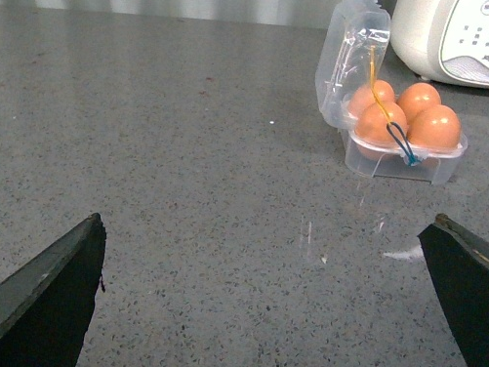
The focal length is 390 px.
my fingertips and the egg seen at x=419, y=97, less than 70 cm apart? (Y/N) Y.
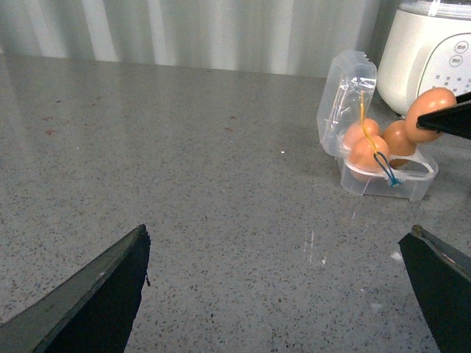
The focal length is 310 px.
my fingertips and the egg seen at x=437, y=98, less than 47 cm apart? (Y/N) Y.
